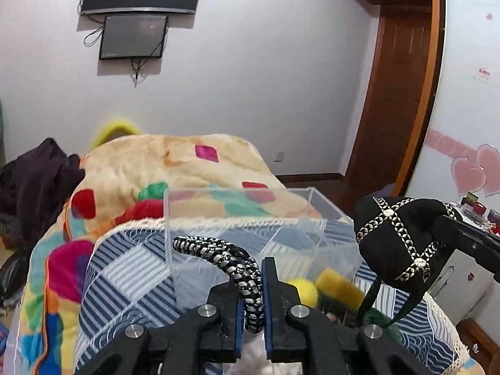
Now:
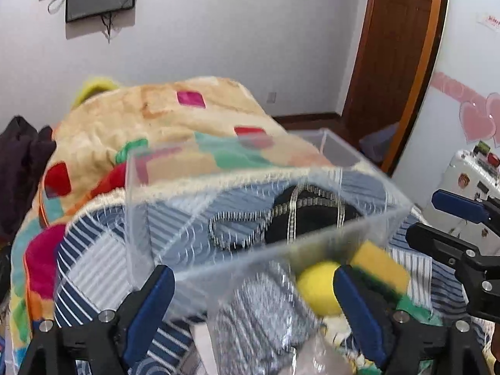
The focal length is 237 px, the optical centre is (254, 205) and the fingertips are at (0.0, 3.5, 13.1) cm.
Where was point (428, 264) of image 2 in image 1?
[392, 292]
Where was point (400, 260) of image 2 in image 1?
[366, 288]
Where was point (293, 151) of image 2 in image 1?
[289, 206]
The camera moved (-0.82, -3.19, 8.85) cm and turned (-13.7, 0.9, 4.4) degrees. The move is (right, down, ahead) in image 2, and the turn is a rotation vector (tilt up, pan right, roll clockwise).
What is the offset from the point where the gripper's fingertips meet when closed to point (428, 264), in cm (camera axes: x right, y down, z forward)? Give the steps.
Same point in image 1: (392, 292)
Lens distortion: too large to triangulate
Estimated depth ≈ 23.4 cm
Right of the camera ≈ 22.0 cm
Down from the camera ≈ 7.4 cm
Offset = (right, down, depth) − fingertips = (22.0, 7.4, 23.4) − (0.0, 3.5, 13.1) = (22.0, 3.9, 10.3) cm
Would the fingertips close on that exact spot? no
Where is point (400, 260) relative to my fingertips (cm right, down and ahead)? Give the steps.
Same point in image 1: (366, 288)
Lens distortion: too large to triangulate
Estimated depth ≈ 24.3 cm
Right of the camera ≈ 17.6 cm
Down from the camera ≈ 6.7 cm
Offset = (right, down, depth) − fingertips = (17.6, 6.7, 24.3) − (0.0, 3.5, 13.1) = (17.6, 3.2, 11.2) cm
Would the fingertips close on that exact spot? no
